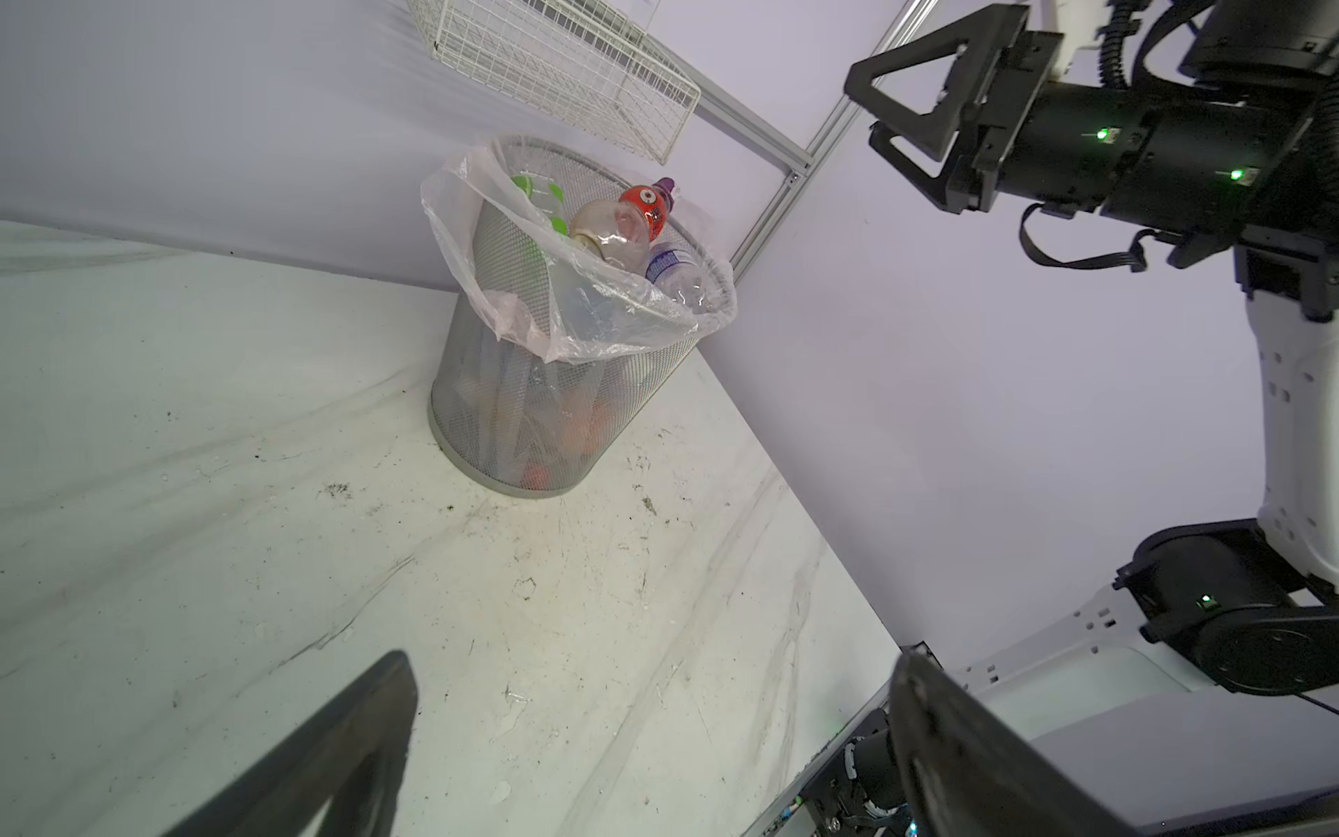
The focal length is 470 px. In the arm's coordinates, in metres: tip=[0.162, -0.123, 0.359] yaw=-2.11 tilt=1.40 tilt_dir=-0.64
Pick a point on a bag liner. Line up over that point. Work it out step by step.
Bag liner: pixel (579, 304)
Where the gripper would land: below the image
Gap right in the image ~ -0.018 m
Gap up in the image ~ 0.261 m
Image right, in the arm's axes = (cos(yaw), sin(yaw)) = (cos(-2.11), sin(-2.11)) = (-0.513, -0.858)
Image up, in the arm's axes = (-sin(yaw), cos(yaw)) = (0.858, -0.513)
Move = gap right * image right + gap up * image up = -0.018 * (-0.513, -0.858) + 0.261 * (0.858, -0.513) = (0.233, -0.118) m
Goal = tip + move = (0.162, -0.123) + (0.233, -0.118) = (0.395, -0.241) m
Distance to move = sqrt(0.233**2 + (-0.118)**2) = 0.261 m
Already lined up (within 0.02 m)? 0.261 >= 0.02, so no
